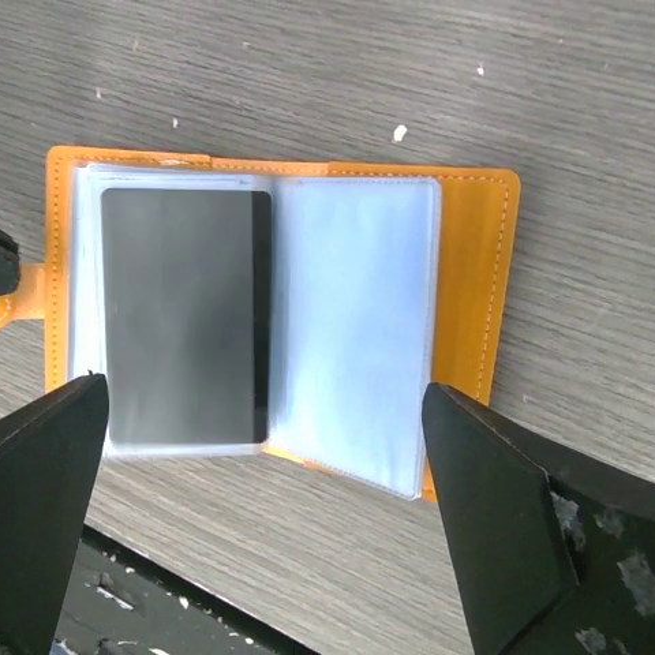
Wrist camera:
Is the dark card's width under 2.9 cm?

No.

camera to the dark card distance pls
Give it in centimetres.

18.5

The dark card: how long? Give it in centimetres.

8.2

